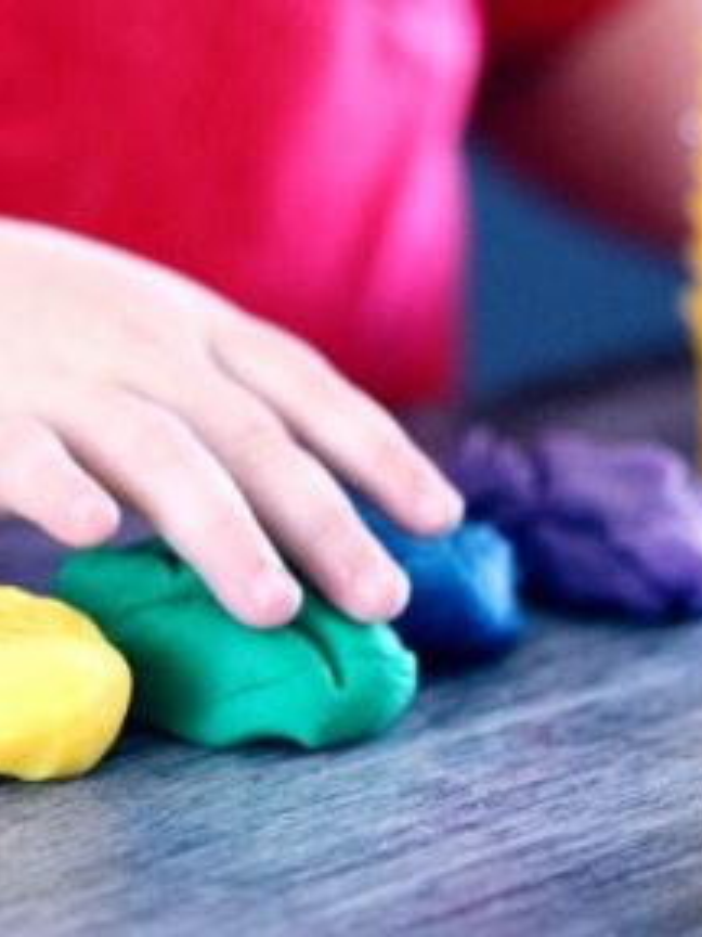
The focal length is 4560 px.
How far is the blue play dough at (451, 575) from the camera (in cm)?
74.2
